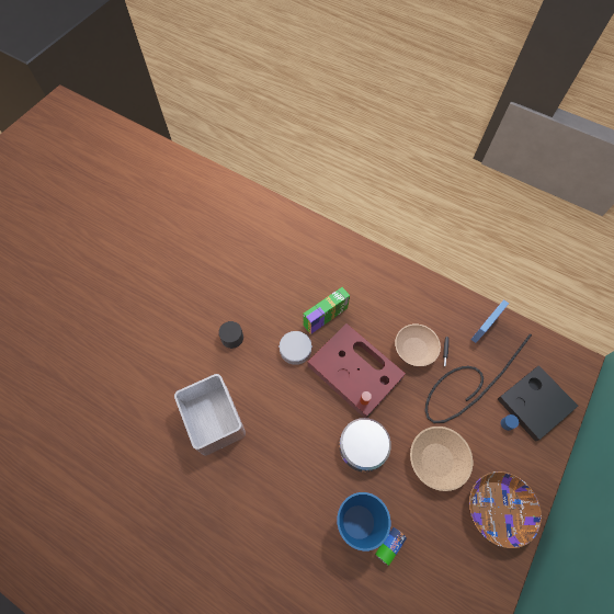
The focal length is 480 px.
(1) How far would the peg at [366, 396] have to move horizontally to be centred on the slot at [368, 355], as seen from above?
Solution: 8.5 cm
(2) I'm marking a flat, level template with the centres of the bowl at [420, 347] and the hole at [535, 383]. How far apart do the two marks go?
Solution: 21.8 cm
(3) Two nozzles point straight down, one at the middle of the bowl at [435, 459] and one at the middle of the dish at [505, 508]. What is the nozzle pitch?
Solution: 11.9 cm
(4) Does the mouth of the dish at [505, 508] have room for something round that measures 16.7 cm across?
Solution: No
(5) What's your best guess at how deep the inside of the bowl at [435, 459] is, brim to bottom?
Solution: 2.6 cm
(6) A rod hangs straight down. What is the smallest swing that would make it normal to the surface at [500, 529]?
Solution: 0 deg
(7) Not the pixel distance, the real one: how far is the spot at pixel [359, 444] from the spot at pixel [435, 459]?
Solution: 13.9 cm
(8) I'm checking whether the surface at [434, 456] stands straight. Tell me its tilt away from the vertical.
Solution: 90 deg
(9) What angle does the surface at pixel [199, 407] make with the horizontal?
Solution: 0 deg
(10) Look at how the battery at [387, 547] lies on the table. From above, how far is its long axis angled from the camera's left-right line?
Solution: 51 deg
